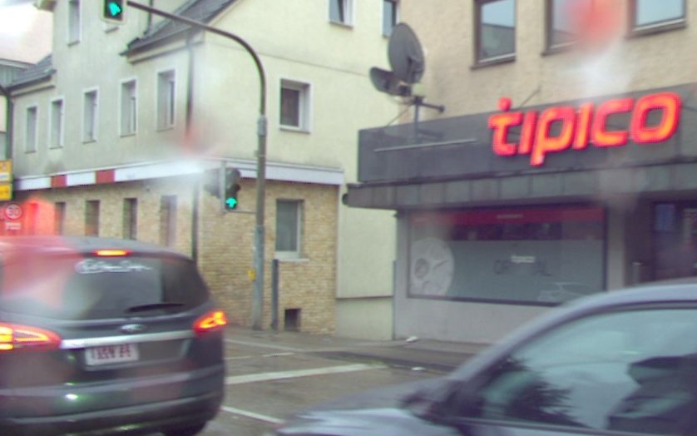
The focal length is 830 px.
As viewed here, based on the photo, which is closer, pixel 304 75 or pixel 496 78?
pixel 496 78

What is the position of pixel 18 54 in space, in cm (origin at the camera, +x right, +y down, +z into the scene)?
(-1225, -605, 3481)

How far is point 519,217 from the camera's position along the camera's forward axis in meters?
12.5

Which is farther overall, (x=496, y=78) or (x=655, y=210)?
(x=496, y=78)

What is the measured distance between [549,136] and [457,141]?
1762mm

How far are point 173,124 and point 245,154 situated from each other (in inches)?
95.0

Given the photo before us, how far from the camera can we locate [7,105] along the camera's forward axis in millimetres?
34493

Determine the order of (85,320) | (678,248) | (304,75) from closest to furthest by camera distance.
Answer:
(85,320), (678,248), (304,75)

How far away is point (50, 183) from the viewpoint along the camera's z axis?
26110 millimetres

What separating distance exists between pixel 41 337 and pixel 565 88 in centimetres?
853

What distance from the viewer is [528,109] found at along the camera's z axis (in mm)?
12398

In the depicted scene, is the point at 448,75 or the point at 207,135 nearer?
the point at 448,75

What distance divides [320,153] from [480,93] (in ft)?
28.5

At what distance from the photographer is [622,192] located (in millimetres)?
9812

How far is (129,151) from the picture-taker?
74.0ft

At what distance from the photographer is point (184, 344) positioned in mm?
6061

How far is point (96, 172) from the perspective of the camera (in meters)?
24.1

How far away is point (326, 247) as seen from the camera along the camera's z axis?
21.7m

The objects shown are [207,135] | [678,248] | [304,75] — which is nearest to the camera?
[678,248]

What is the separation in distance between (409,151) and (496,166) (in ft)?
6.04

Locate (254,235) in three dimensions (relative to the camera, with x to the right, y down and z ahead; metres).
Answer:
(-1.82, 0.33, 17.46)

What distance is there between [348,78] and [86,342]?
17.1m

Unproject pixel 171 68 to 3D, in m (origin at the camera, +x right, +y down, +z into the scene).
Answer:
(-4.07, -3.44, 20.97)
